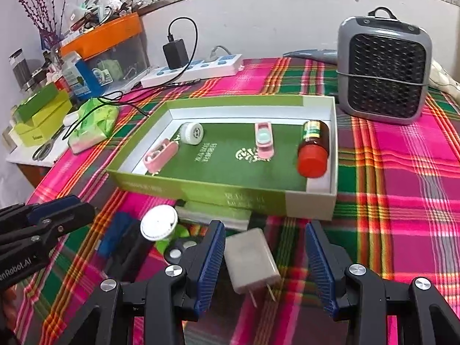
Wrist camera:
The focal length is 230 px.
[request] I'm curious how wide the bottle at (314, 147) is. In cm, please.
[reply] 2.8 cm
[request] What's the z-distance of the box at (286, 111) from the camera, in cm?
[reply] 27.6 cm
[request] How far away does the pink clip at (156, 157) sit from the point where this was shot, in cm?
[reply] 24.0 cm
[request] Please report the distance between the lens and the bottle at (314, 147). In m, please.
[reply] 0.198 m
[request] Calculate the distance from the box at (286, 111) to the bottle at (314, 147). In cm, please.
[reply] 9.6 cm
